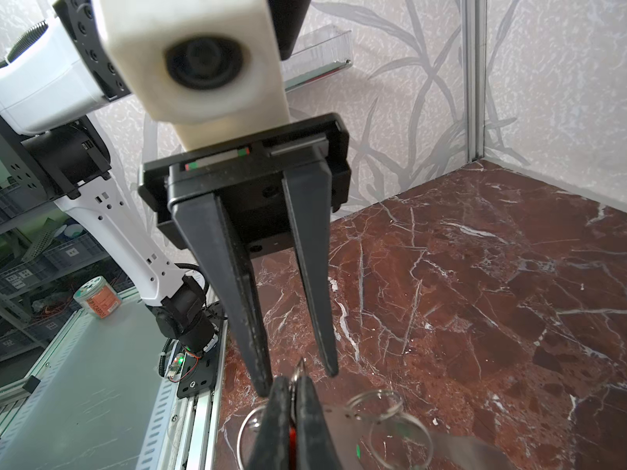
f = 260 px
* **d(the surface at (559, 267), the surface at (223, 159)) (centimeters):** 51
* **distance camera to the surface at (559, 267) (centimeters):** 43
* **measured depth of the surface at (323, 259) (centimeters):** 11
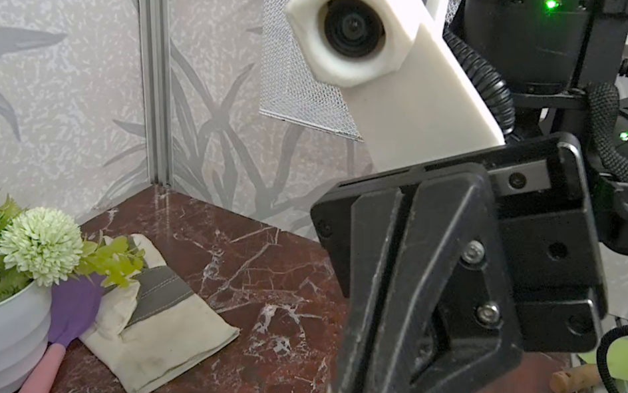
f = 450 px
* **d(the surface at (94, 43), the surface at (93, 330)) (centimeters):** 41
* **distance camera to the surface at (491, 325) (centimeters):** 15
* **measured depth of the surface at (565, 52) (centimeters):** 19
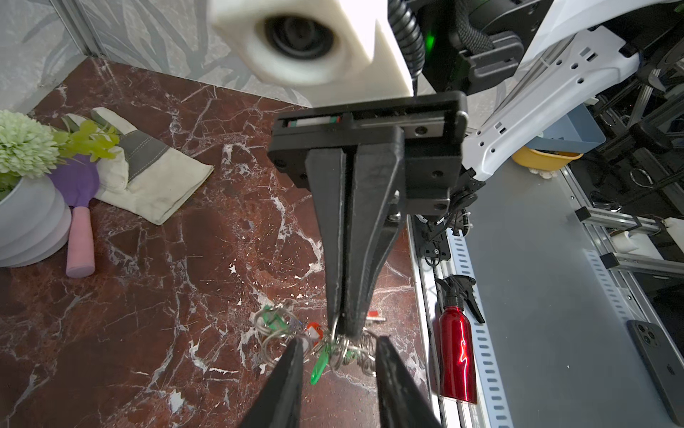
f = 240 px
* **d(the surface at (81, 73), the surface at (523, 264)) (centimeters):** 99
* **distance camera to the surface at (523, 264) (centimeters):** 52
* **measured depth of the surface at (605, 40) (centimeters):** 27
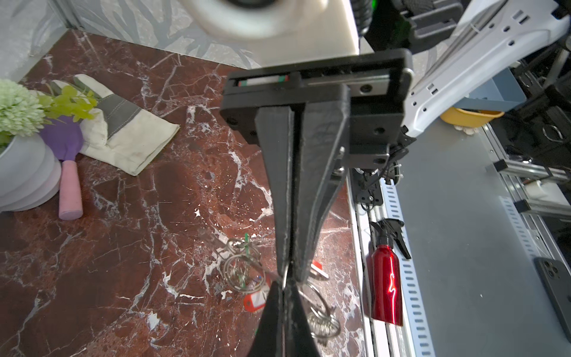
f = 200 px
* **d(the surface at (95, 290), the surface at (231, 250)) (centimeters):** 20
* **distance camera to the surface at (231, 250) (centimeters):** 35
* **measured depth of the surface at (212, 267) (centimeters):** 34
